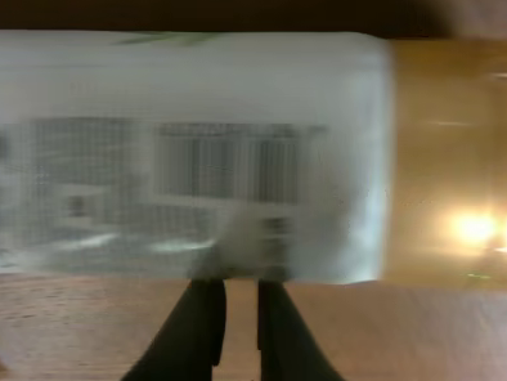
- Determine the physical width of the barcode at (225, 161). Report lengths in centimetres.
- 1.5 cm
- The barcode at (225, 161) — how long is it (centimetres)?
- 2.8 cm
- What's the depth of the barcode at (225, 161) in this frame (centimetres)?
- 8.1 cm
